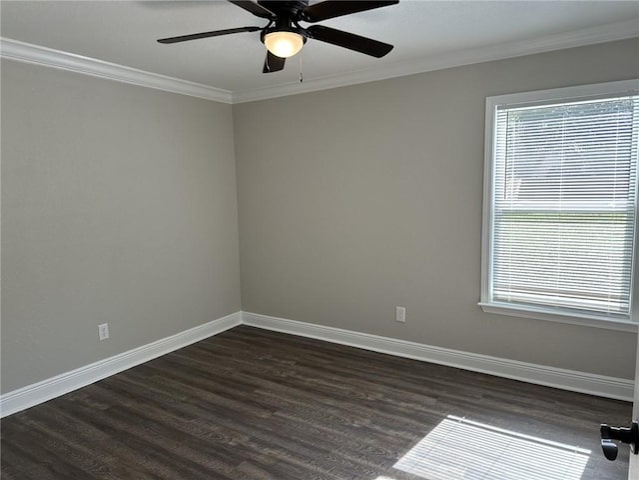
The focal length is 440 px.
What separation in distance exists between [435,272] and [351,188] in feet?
3.45

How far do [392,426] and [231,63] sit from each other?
9.47 ft

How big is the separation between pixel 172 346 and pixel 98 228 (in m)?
1.32

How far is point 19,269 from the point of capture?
9.83 ft

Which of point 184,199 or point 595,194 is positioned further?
point 184,199

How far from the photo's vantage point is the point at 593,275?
299 cm

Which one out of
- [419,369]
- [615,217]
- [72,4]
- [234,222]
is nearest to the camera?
[72,4]

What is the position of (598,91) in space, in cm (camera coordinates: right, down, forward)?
(181, -96, 284)

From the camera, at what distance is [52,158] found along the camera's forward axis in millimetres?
3143

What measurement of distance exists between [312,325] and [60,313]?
2.18m

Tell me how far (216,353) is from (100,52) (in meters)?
2.61

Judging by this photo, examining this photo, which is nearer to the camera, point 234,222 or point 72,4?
point 72,4

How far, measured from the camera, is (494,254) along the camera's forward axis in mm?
3350

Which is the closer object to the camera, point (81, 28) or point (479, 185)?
point (81, 28)

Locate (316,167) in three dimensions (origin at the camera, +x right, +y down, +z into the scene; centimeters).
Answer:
(-3, -69, 416)

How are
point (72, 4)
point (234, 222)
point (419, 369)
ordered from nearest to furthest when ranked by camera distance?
point (72, 4), point (419, 369), point (234, 222)

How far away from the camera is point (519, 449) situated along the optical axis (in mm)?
2482

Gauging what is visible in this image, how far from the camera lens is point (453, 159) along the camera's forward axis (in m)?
3.43

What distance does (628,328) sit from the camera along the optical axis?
288 centimetres

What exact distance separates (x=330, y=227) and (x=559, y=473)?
2561mm

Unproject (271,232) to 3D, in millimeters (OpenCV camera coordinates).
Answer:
(-505, -78, 4555)

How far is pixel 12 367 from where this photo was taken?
299 centimetres

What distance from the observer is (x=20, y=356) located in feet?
9.95
